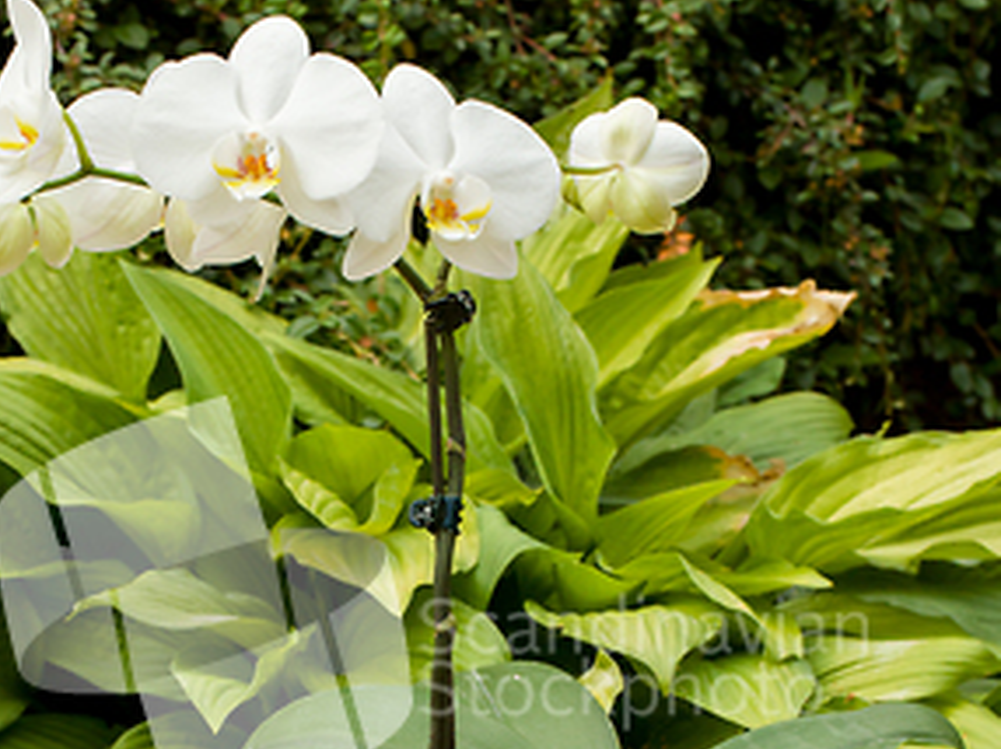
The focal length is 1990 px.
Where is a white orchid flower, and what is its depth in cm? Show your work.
Position in the image: (260, 131)
Endpoints: (138, 127), (379, 134)
Apparent size = sqrt((379 - 138)**2 + (134 - 127)**2) = 241 px
True size ~ 8.6 cm
Depth = focal length * true size / apparent size = 1990 * 8.6 / 241 = 71.0 cm
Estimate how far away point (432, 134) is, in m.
0.725
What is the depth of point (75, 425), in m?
1.176
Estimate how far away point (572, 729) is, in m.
0.926
